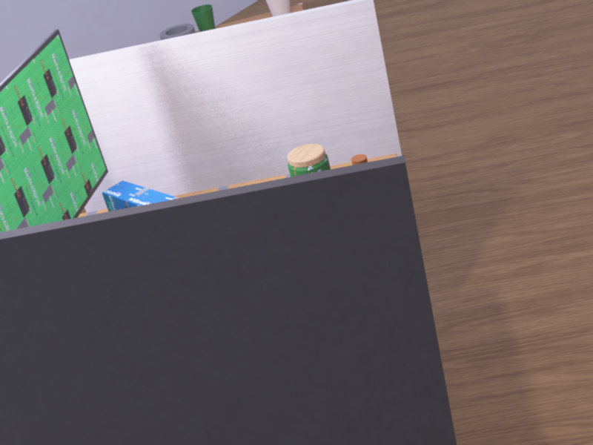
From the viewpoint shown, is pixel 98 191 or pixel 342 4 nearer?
pixel 342 4

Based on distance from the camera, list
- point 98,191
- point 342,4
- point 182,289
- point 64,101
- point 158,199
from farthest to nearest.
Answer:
point 98,191, point 342,4, point 64,101, point 158,199, point 182,289

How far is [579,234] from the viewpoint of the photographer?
3.034 meters

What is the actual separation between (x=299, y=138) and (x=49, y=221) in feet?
2.423

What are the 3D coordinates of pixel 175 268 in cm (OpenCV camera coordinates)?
(-16.0, 6.1, 131.0)

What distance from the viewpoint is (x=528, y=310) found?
276.7 centimetres

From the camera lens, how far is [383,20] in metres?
5.082

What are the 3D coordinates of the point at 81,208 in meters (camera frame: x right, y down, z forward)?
(-0.450, -0.030, 2.082)

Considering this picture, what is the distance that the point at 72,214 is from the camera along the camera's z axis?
2.036 m

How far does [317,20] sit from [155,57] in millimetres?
394

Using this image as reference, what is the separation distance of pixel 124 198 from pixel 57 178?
6.33 inches

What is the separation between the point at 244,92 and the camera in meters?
2.395

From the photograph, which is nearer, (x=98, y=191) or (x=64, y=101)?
(x=64, y=101)

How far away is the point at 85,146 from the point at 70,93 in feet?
0.389

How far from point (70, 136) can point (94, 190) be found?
0.464 feet

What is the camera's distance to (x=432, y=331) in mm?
1358

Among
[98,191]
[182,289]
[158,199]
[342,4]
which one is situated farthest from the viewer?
[98,191]

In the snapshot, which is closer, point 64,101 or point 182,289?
point 182,289

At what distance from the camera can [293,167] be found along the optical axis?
2029 millimetres

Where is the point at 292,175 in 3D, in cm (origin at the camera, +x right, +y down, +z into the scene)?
(-0.8, -9.7, 204.0)

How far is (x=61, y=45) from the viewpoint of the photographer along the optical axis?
6.767 feet

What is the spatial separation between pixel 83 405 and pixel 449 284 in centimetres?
171.0

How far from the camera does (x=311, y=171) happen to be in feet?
6.612
